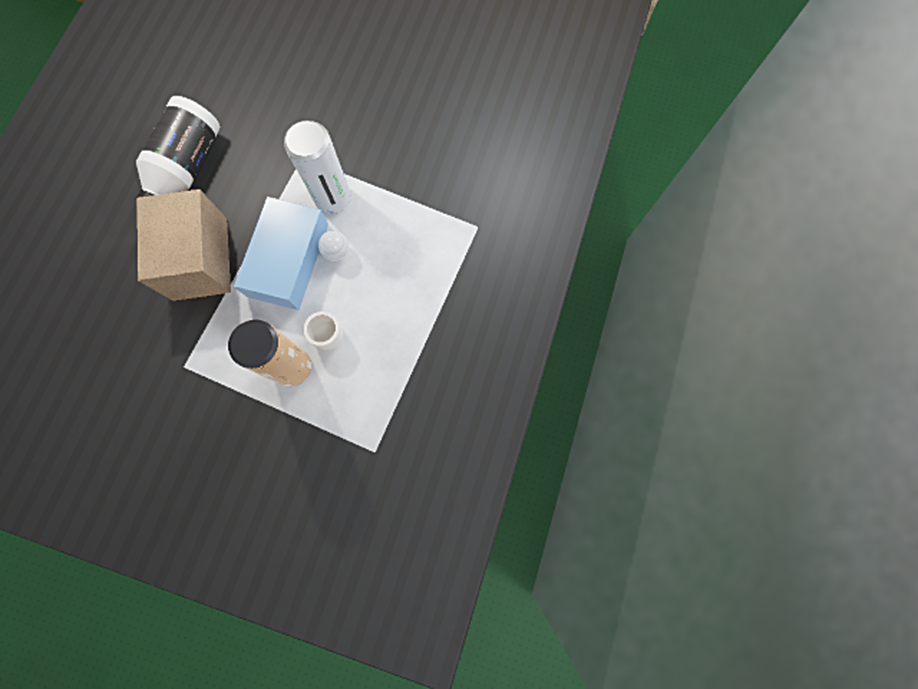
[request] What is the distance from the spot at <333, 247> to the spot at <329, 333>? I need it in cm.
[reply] 11cm
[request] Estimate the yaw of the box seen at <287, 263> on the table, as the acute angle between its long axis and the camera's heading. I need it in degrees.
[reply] 13 degrees
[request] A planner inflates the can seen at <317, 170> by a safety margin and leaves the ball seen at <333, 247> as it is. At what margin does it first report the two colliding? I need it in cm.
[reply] 4cm
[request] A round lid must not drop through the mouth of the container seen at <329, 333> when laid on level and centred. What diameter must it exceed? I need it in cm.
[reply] 4cm
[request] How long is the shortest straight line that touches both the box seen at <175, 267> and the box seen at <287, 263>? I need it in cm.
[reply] 2cm
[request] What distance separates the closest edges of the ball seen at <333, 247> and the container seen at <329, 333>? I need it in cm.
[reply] 8cm
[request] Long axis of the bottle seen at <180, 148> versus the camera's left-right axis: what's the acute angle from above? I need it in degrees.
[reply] 71 degrees
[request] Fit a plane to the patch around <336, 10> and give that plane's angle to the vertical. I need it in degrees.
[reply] 90 degrees
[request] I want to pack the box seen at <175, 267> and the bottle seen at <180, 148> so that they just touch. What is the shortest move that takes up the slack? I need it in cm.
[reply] 1cm
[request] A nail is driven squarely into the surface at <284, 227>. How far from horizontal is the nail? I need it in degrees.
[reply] 90 degrees
